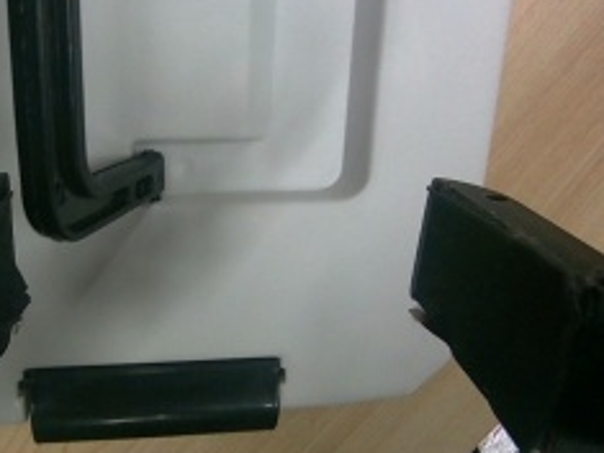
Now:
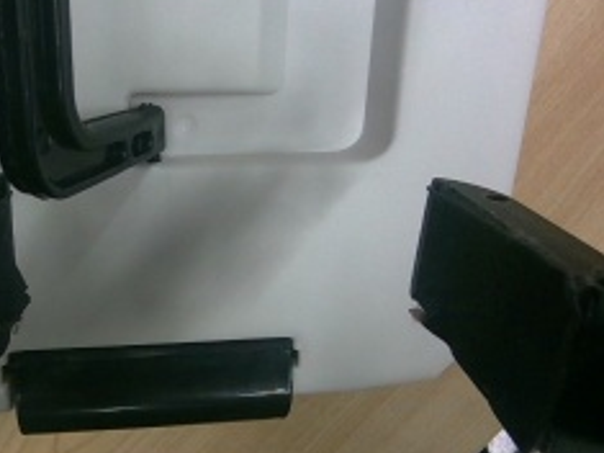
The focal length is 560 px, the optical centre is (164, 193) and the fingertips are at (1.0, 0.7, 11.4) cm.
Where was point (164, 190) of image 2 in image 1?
[164, 225]
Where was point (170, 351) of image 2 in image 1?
[170, 369]
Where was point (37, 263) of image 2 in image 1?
[51, 290]
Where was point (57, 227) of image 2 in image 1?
[70, 262]
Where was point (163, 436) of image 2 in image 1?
[163, 446]
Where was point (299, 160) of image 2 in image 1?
[285, 198]
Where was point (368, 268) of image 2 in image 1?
[349, 294]
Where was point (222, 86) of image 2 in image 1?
[214, 133]
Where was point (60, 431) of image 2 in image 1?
[69, 440]
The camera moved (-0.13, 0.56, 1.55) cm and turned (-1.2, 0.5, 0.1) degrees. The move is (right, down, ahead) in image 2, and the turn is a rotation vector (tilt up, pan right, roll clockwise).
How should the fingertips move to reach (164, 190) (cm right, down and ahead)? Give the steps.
Same point in image 1: (164, 225)
Lens distortion: small
Without the rotation = (164, 225) rotated by (1.2, -0.5, -0.1) degrees = (159, 213)
Shift in y = 213 - 190 = 23 px
Pixels from centre = 213 - 193 = 20 px
Depth = (focal length × move down - pixels from centre × move ahead) / shift = (560 × 0.56 - 20 × 1.55) / 23 = (313.6 - 31) / 23 = 282.6 / 23 = 12.3 cm
Right of the camera = (x - centre x) × depth / focal length = (164 - 164) × 12.3 / 560 = 0.0 cm
Down from the camera = (y - centre y) × depth / focal length = (190 - 193) × 12.3 / 560 = -0.1 cm
Offset = (right, down, depth) - fingertips = (0.0, -0.1, 12.3) - (1.0, 0.7, 11.4) = (-1.0, -0.8, 0.9) cm
Between the fingers? maybe
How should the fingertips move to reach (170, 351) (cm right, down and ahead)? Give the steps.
Same point in image 1: (170, 369)
Lens distortion: small
Without the rotation = (170, 369) rotated by (1.2, -0.5, -0.1) degrees = (165, 356)
Shift in x = 165 - 170 = -5 px, too small to triangulate
Depth ≈ 13.6 cm
Right of the camera = (x - centre x) × depth / focal length = (170 - 164) × 13.6 / 560 = 0.1 cm
Down from the camera = (y - centre y) × depth / focal length = (351 - 193) × 13.6 / 560 = 3.8 cm
Offset = (right, down, depth) - fingertips = (0.1, 3.8, 13.6) - (1.0, 0.7, 11.4) = (-0.9, 3.1, 2.2) cm
Between the fingers? no
